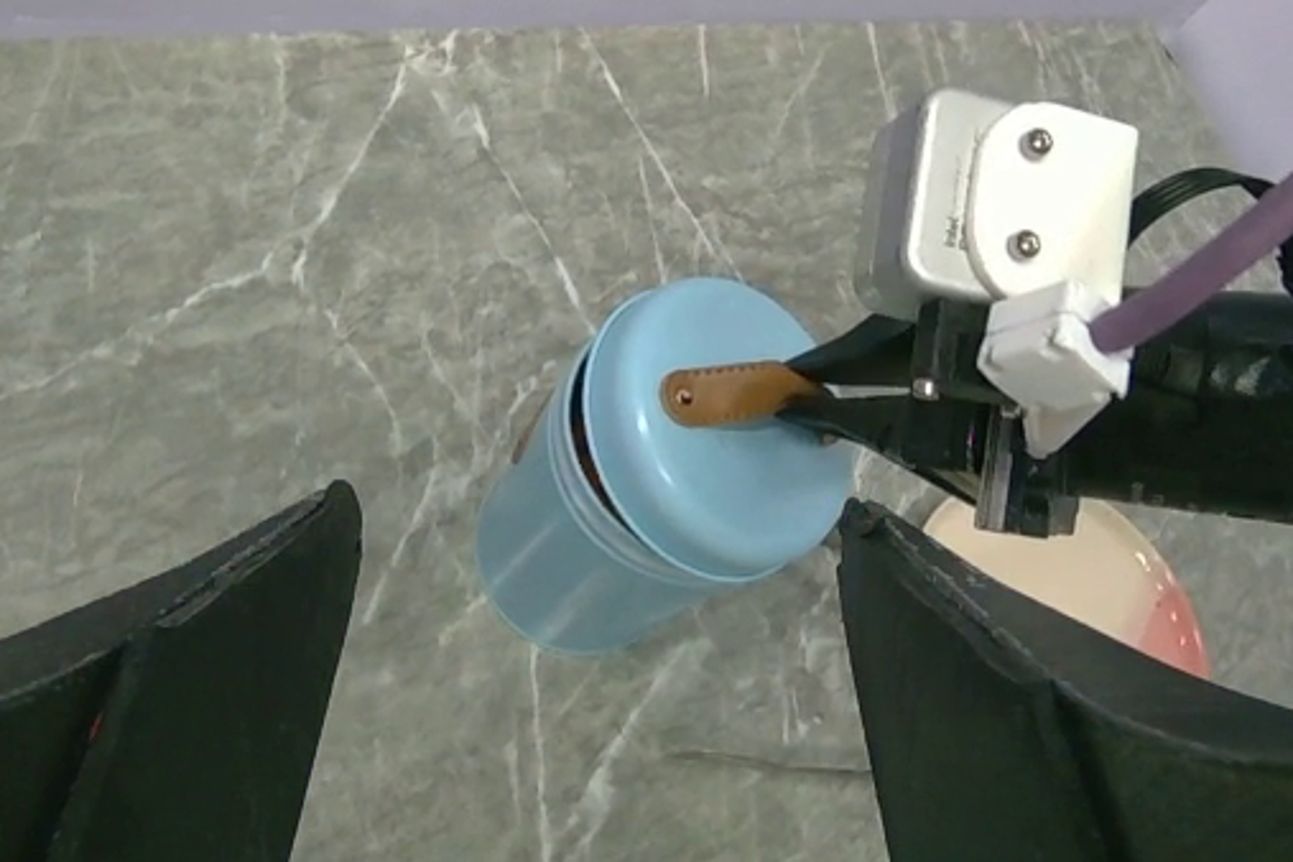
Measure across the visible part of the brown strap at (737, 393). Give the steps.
Actual size ~ 5.0 cm
Opposite edges: (664, 401), (817, 385)
Size in the image = sqrt((817 - 664)**2 + (401 - 385)**2) = 154 px
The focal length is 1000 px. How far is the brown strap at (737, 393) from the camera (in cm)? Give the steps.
Depth = focal length * actual size / size in the image = 1000 * 5.0 / 154 = 32.5 cm
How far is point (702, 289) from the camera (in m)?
0.362
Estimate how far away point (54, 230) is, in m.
0.474
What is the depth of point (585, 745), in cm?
46.2
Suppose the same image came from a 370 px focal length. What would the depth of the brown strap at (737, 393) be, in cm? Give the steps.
Depth = focal length * actual size / size in the image = 370 * 5.0 / 154 = 12.0 cm
